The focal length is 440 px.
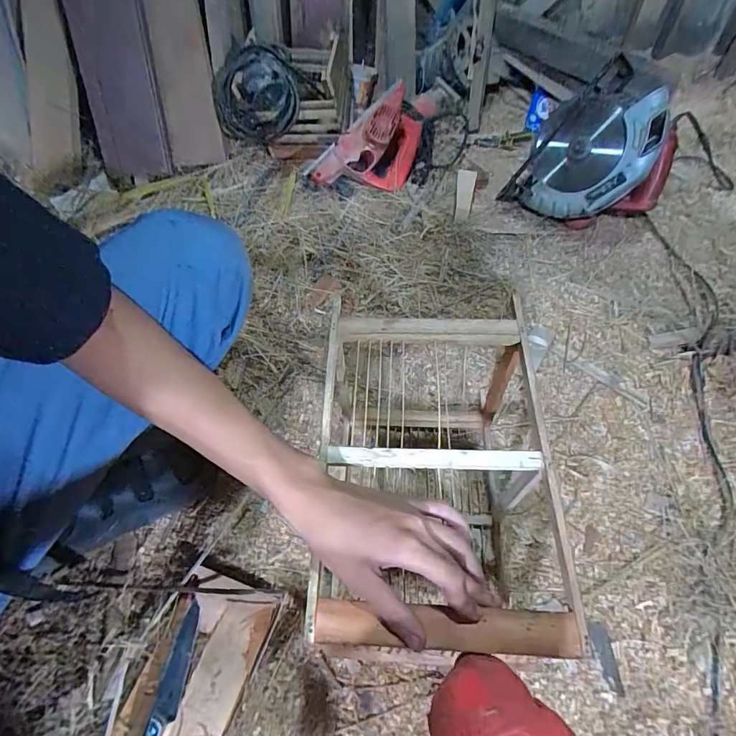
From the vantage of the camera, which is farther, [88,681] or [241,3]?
[241,3]

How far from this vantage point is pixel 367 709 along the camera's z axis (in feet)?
1.577

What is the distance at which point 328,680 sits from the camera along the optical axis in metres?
0.498

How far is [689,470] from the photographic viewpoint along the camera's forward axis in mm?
610

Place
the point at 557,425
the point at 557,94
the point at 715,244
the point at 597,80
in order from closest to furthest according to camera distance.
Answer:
the point at 557,425 → the point at 597,80 → the point at 715,244 → the point at 557,94

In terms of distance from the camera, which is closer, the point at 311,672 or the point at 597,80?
the point at 311,672

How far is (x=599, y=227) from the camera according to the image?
2.875ft

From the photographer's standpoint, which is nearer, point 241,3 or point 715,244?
point 715,244

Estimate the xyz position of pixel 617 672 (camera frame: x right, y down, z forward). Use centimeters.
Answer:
(27.9, 34.0, 48.9)

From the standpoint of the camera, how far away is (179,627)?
0.512 meters

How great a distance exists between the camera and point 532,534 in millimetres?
576

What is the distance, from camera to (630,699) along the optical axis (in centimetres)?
47.6

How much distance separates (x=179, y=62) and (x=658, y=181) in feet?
3.331

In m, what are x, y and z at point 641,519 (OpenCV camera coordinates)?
(0.365, 0.203, 0.584)

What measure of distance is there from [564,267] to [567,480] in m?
0.410

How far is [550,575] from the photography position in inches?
21.48

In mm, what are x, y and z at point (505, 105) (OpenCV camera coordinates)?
(339, -649, 1080)

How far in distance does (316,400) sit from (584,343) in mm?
457

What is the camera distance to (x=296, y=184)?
0.949m

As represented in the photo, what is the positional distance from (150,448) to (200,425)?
28.2 cm

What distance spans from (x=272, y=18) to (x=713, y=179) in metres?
1.059

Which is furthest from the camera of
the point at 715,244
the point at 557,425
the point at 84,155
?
the point at 84,155

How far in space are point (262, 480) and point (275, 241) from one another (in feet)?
2.066
